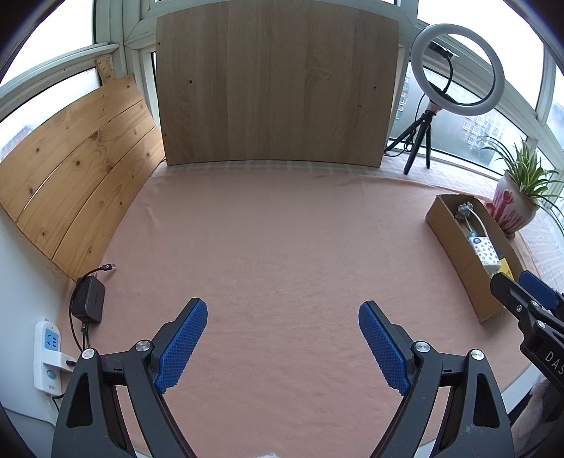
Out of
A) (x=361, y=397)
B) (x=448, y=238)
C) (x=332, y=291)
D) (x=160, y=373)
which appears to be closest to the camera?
(x=160, y=373)

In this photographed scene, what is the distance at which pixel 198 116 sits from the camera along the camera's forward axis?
15.92 inches

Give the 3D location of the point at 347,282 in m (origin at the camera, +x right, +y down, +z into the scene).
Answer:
(0.091, 0.060, 0.291)

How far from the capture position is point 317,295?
27.9 cm

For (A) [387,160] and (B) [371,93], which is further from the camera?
(A) [387,160]

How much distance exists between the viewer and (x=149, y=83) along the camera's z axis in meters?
0.383

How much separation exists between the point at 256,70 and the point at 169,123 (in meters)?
0.233

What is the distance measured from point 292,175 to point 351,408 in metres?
0.430

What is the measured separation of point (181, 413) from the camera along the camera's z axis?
0.551 feet

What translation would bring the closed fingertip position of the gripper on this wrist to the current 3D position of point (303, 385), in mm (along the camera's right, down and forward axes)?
(23, 129, 73)

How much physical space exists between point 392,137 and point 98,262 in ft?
2.722

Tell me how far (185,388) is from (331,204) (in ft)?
1.228

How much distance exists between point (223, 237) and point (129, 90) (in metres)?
0.459

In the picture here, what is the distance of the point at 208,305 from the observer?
26.1 centimetres

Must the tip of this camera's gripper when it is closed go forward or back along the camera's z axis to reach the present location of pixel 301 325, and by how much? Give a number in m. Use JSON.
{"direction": "forward", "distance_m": 0.121}

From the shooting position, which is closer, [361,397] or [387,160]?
[361,397]

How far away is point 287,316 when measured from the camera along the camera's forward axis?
25.9 centimetres

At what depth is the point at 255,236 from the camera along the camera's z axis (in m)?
0.339

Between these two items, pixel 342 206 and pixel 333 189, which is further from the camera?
pixel 333 189

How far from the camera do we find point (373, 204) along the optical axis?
15.76 inches

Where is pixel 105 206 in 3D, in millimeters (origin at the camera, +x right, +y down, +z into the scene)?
(-339, -64, 308)

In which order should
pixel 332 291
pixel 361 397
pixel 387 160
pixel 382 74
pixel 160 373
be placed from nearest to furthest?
1. pixel 160 373
2. pixel 361 397
3. pixel 332 291
4. pixel 382 74
5. pixel 387 160

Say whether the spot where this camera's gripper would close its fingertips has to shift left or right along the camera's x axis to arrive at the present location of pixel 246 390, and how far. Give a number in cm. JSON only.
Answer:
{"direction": "left", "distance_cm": 4.1}

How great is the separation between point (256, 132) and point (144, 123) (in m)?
0.302

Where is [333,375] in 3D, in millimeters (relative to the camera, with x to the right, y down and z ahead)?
(58, 157, 211)

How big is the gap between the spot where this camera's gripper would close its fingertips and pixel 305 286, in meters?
0.161

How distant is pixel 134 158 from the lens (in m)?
0.387
